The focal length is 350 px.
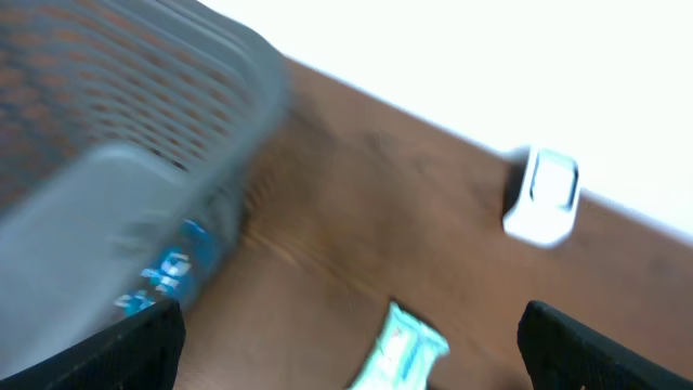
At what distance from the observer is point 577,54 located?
461 millimetres

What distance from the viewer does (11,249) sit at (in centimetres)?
38.3

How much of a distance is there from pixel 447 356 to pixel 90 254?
0.449 m

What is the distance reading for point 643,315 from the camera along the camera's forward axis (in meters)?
0.540

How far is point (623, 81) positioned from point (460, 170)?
0.250 meters

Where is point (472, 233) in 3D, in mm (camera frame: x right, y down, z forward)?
(194, 59, 551)

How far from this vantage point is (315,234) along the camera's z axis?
1.634 ft

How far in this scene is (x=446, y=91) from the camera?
57.9cm

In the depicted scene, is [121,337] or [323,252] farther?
[323,252]

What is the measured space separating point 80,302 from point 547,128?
67.3 cm

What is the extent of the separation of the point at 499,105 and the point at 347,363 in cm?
44.7

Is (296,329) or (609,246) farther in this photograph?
(609,246)

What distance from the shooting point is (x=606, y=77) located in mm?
469

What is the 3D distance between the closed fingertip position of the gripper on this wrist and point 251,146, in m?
0.162

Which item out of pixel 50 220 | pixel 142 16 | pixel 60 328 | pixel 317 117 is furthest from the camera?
pixel 317 117

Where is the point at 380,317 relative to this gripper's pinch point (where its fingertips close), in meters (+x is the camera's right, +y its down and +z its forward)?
(0.042, 0.126, 0.365)

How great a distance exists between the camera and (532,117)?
0.559 m

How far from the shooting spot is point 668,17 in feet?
1.305

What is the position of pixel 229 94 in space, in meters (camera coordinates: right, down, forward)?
(-0.104, -0.087, 0.302)

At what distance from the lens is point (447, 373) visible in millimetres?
443

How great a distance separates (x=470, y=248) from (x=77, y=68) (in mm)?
540

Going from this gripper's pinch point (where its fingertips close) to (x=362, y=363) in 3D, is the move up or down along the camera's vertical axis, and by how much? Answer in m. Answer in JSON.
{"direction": "down", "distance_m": 0.172}

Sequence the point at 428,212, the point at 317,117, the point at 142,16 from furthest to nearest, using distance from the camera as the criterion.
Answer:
the point at 317,117 > the point at 428,212 > the point at 142,16

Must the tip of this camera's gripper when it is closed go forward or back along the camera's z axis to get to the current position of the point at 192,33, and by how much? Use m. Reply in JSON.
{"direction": "forward", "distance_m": 0.178}

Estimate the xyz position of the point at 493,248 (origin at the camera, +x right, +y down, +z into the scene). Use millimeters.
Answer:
(223, 82, 544)

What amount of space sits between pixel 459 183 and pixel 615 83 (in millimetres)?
250
